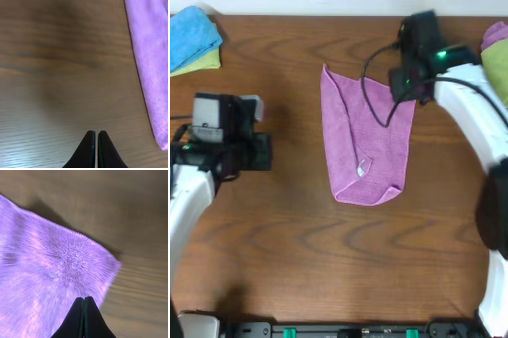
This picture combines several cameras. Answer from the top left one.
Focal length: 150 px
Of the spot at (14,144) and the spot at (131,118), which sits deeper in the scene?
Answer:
The spot at (131,118)
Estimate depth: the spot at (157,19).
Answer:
22.8 cm
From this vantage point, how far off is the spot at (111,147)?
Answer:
6.9 cm
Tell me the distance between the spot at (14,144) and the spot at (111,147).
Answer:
15.9 cm
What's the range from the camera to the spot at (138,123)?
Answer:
22.8 cm
